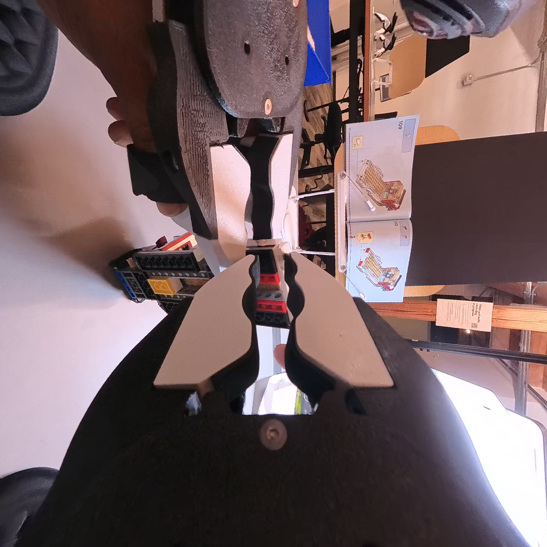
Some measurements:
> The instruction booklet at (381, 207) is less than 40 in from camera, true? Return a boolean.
True
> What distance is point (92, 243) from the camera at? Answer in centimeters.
21 cm.
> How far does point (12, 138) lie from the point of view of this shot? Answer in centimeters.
16 cm.
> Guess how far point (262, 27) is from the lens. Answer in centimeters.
9 cm.
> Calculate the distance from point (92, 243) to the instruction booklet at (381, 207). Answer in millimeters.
479 mm.
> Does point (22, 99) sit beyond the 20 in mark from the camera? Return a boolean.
False
